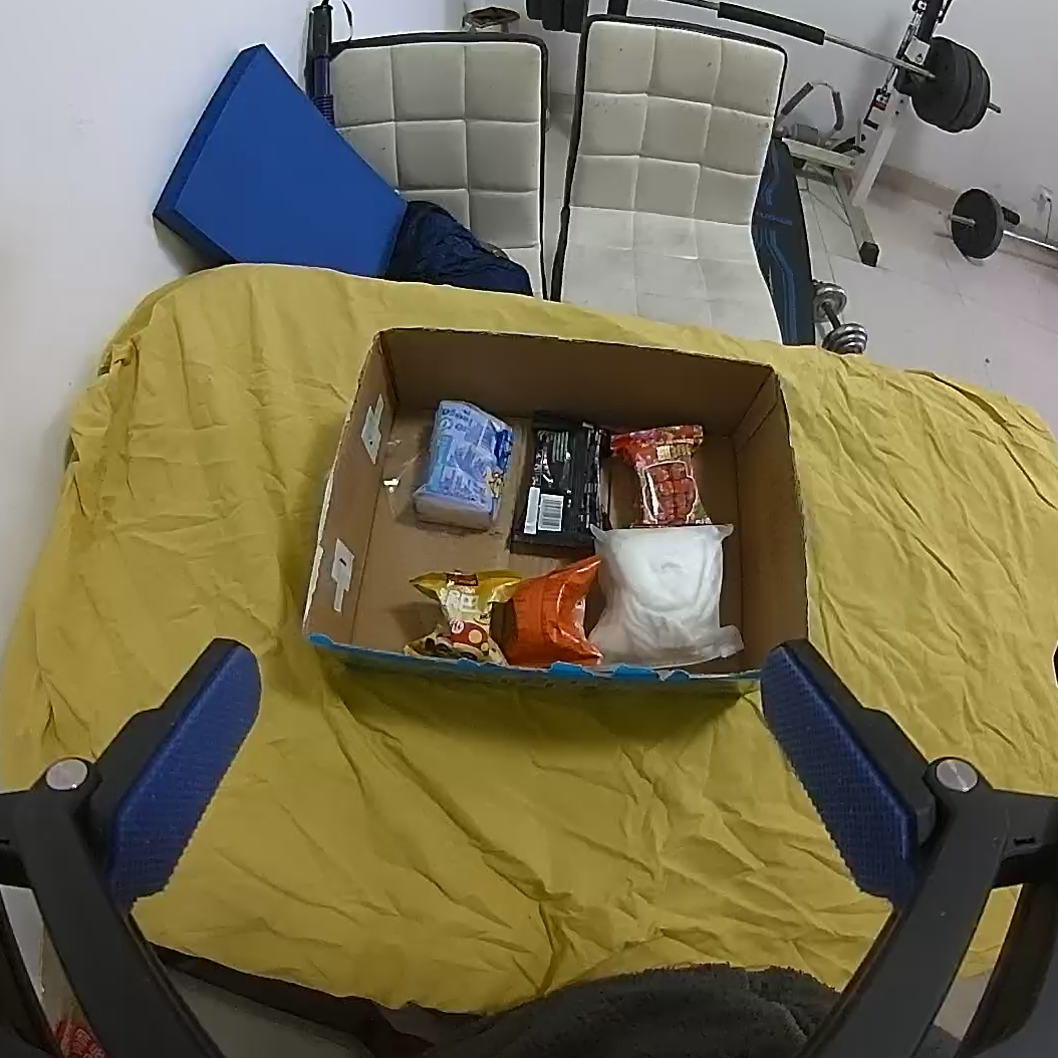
Query: Should the operator aim the camera further right or left to frame the open cardboard box near x=789, y=506 in the middle?
Result: right
Query: Would the left arm have the shorter reach to the open cardboard box near x=789, y=506, if arms stood at the photo's left and right edges?
Result: no
Query: If the picture were mirrored horizontally, on which side of the gold packet near x=458, y=609 would the red packet near x=671, y=476 show up, right or left?
Result: left
